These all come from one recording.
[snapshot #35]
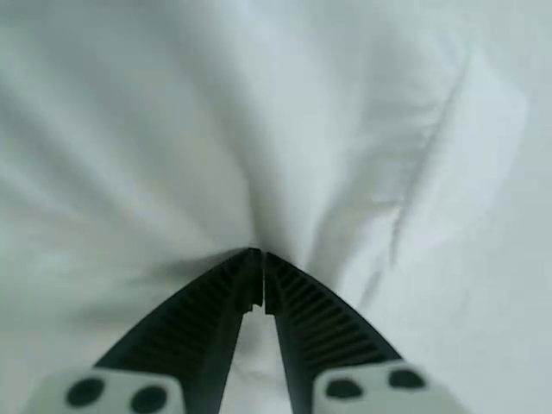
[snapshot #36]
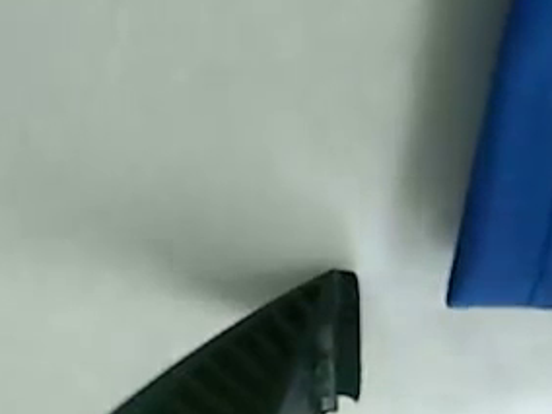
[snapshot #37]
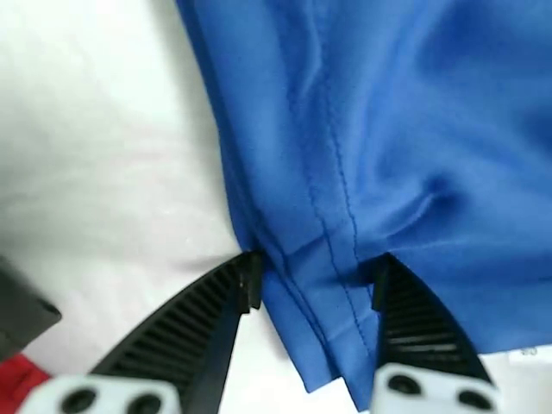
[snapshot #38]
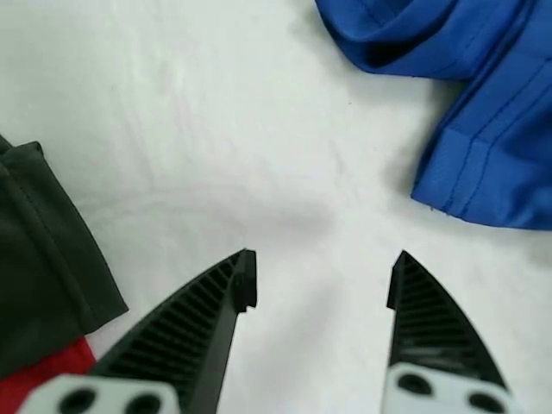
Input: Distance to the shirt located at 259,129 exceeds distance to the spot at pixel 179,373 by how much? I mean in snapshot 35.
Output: 0.036 meters
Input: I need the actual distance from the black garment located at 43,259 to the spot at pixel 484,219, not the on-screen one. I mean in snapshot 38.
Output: 0.166 meters
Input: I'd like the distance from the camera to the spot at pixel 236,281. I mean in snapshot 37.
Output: 0.114 meters
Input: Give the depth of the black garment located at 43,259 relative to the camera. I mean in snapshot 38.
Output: 0.154 meters
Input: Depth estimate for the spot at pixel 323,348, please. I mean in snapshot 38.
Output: 0.163 meters
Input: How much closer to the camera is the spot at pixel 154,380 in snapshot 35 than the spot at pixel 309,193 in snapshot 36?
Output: 0.040 meters
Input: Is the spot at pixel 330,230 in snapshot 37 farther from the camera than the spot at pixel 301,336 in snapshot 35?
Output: Yes
